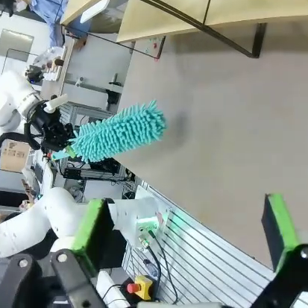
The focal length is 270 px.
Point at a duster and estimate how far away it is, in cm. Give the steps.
Position in the image: (119, 132)
Opposite edges: (101, 120), (114, 155)
Size in pixels = sqrt((114 - 101)^2 + (155 - 120)^2) = 37 px
True size: about 10.0 cm
Distance from the camera = focal length * true size / size in pixels = 270 * 10.0 / 37 = 73.0 cm
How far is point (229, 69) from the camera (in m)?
0.615
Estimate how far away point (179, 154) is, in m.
0.711
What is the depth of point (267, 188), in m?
0.489
